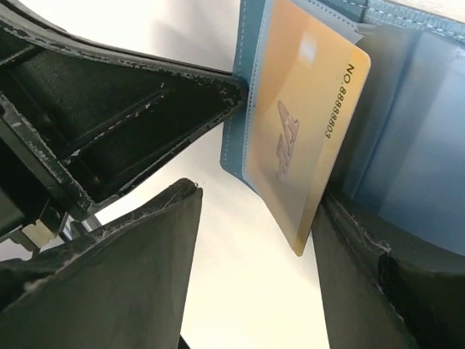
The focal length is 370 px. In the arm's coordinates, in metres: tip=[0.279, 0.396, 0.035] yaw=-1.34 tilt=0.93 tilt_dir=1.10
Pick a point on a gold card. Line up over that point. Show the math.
Gold card: at (303, 110)
Where the gripper would land: (267, 182)
Offset right in the picture ≈ 0.021 m
Offset up in the picture ≈ 0.035 m
Picture right, in the arm's axes = (cos(yaw), sin(yaw)) = (cos(-1.34), sin(-1.34)) = (0.229, -0.973)
Picture up, in the arm's axes = (-sin(yaw), cos(yaw)) = (0.973, 0.229)
Move = offset right × picture right + offset up × picture up = 0.021 × (0.229, -0.973) + 0.035 × (0.973, 0.229) = (0.039, -0.012) m
Target = tip + move = (0.279, 0.396) + (0.039, -0.012) = (0.318, 0.384) m
Distance to move = √(0.039² + (-0.012)²) = 0.041 m
Lined up before the move (within 0.02 m)? 0.041 ≥ 0.02, so no
